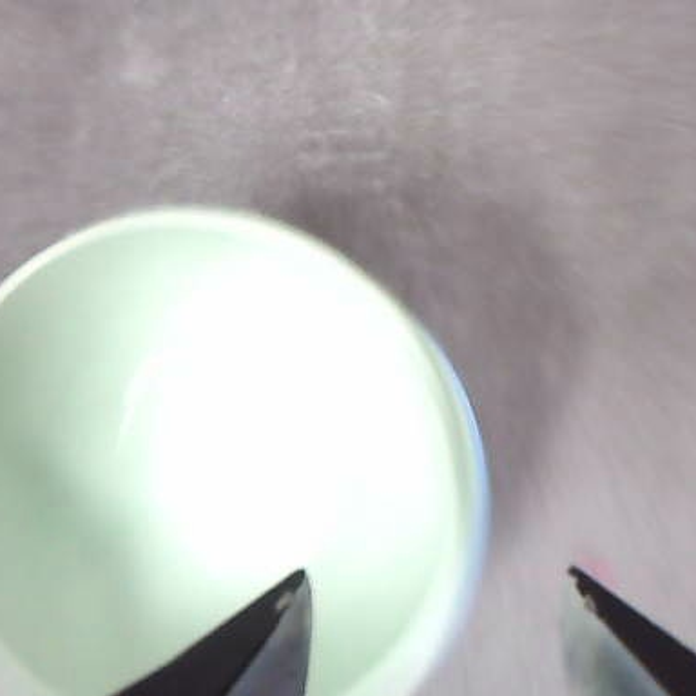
<question>my fingertips and the top green bowl at column 207, row 461: how far apart? Give it in cm. No need to be exact.</question>
<answer>It's 15 centimeters.</answer>
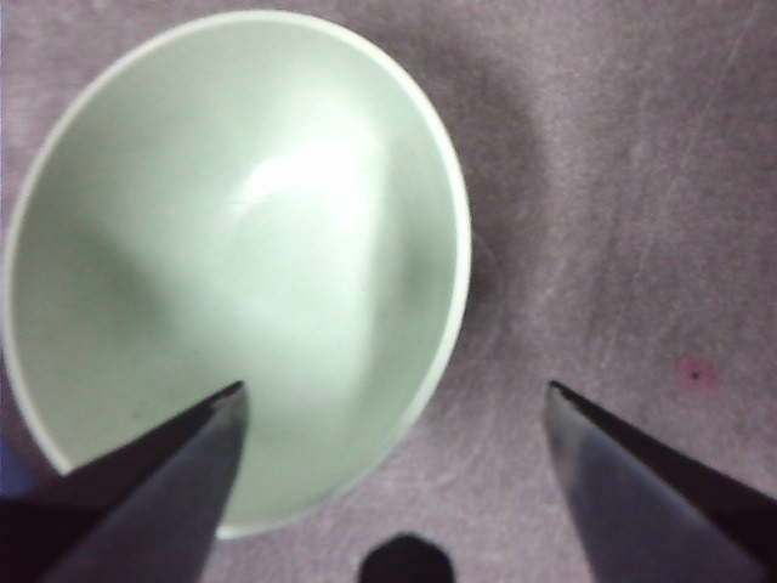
<question>my fingertips and the green bowl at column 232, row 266: how far apart? Give it in cm. No need to be exact.</question>
<answer>It's 10 centimeters.</answer>
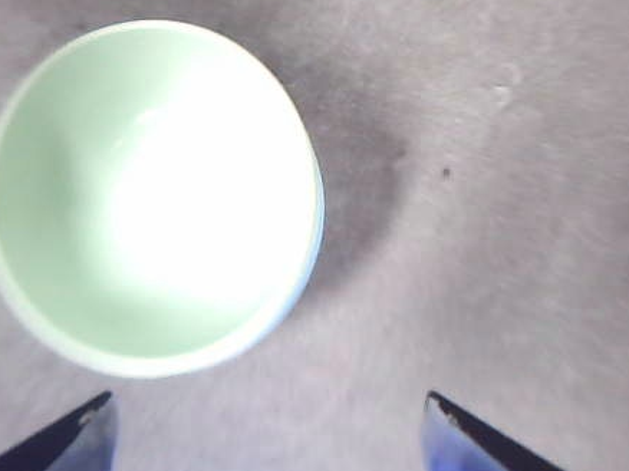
<question>my fingertips and the top green bowl at column 148, row 198: how far apart? Give it in cm. No need to be exact.</question>
<answer>It's 22 centimeters.</answer>
